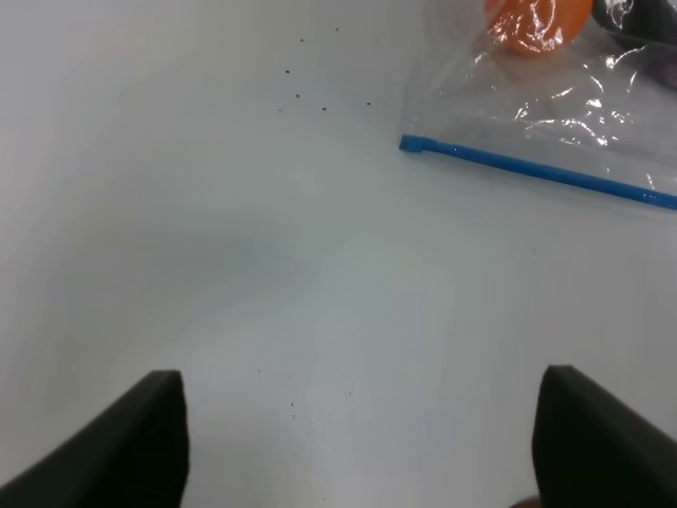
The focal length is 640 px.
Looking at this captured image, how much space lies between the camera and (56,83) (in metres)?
0.45

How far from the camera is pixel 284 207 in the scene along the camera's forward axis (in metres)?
0.43

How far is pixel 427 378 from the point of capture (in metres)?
0.40

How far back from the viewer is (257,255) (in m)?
0.42

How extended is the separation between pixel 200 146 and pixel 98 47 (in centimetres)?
10.9

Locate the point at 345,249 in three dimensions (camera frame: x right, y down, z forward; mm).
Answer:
(5, -1, 424)

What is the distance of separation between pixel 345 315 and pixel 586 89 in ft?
0.82

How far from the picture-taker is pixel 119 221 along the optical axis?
42.2 cm

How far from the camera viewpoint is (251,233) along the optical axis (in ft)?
1.39

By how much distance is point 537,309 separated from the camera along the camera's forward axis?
1.372 ft

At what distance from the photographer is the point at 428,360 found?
40.2 centimetres

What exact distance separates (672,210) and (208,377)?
13.06 inches

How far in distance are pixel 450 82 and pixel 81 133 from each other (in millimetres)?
263

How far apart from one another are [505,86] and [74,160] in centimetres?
31.0

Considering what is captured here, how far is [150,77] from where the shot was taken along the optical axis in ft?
1.51

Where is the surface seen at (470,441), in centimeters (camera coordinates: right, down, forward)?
(8.0, 11.5, 38.8)

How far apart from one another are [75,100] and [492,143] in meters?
0.29

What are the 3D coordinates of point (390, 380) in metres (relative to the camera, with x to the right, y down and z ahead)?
(0.033, 0.080, 0.397)
